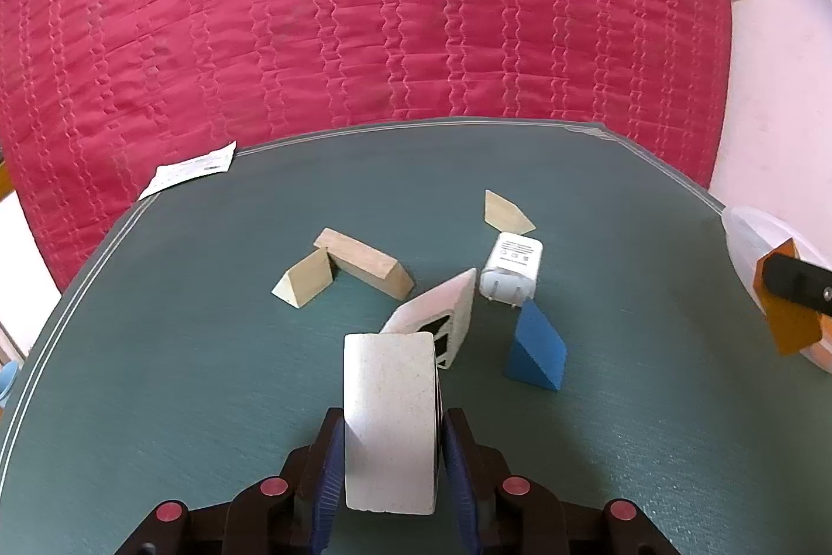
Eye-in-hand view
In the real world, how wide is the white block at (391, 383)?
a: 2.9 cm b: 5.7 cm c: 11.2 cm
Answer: a
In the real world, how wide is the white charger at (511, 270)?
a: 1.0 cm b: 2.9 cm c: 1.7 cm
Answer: b
